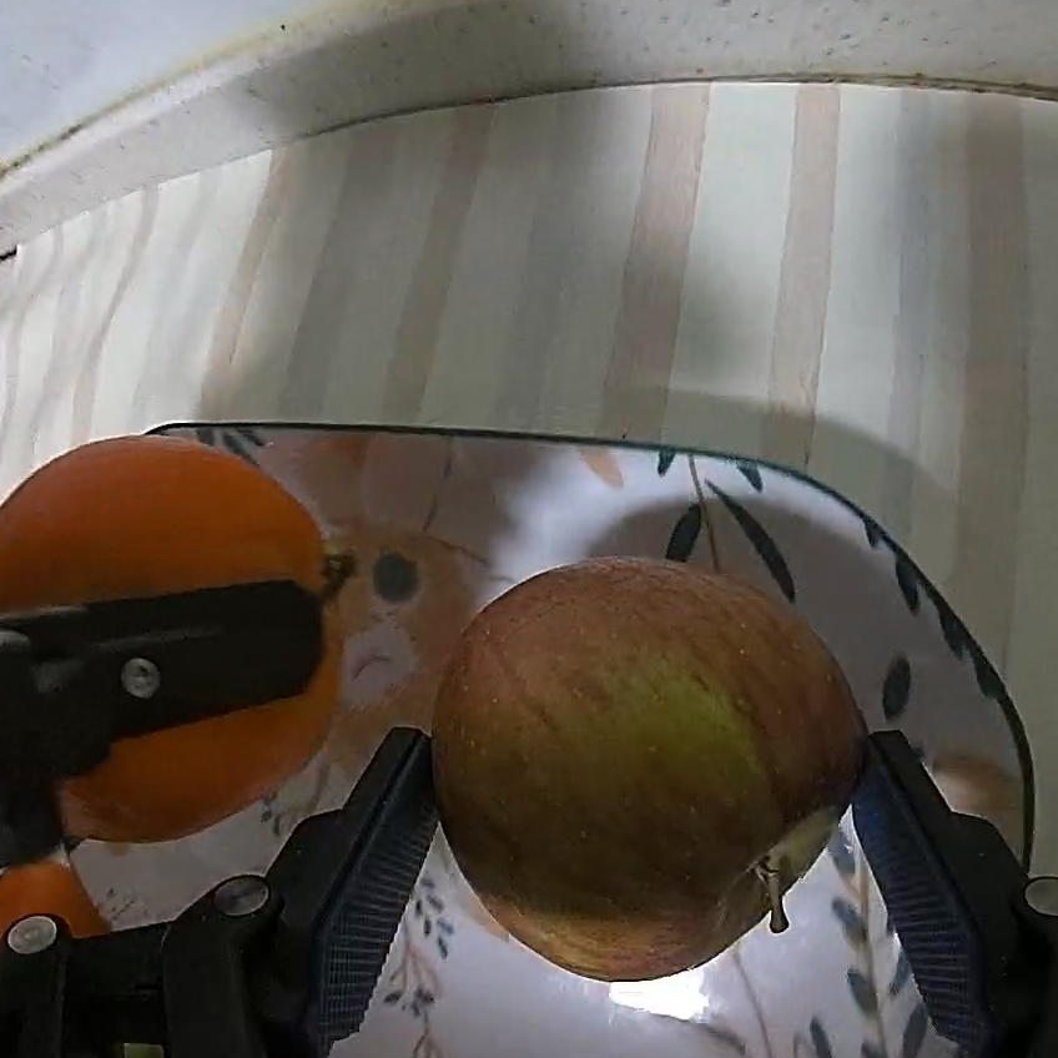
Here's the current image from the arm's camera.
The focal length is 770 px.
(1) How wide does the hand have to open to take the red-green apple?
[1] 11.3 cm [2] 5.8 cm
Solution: [2]
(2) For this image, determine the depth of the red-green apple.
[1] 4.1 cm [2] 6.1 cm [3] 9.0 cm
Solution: [3]
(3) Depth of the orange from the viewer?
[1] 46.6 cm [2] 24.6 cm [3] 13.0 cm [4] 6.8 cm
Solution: [3]
